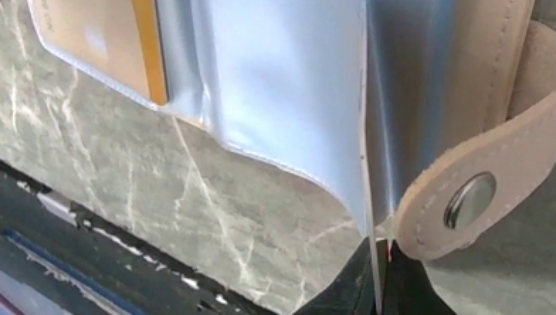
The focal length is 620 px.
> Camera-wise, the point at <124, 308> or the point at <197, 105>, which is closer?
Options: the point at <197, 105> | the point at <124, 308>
the point at <197, 105>
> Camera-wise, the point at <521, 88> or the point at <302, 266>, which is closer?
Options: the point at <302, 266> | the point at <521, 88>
the point at <521, 88>
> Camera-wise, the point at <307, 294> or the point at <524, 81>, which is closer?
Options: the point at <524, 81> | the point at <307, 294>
the point at <524, 81>
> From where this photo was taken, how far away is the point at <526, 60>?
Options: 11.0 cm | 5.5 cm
11.0 cm
